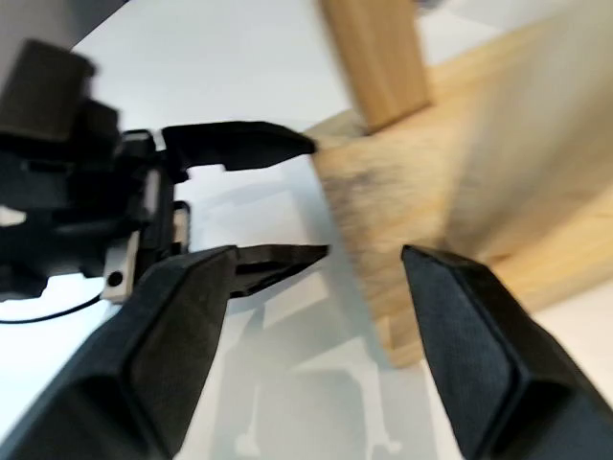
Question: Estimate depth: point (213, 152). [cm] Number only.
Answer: 17.5

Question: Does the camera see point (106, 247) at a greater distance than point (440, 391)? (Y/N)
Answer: Y

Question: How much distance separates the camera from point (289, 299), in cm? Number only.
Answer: 16.5

